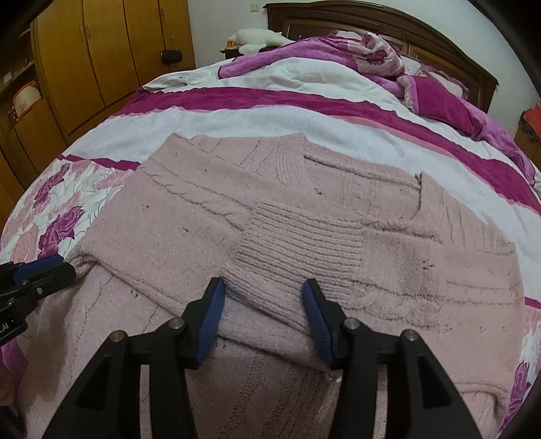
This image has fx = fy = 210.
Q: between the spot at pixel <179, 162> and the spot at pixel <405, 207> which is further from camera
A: The spot at pixel <179, 162>.
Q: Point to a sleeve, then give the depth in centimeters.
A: <298, 256>, 12.3 cm
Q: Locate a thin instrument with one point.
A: I can't find the thin instrument in this picture.
